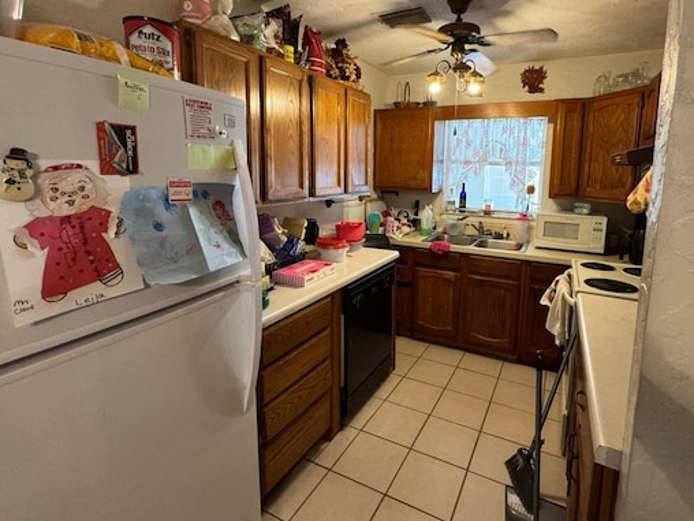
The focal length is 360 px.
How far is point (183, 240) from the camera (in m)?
0.929
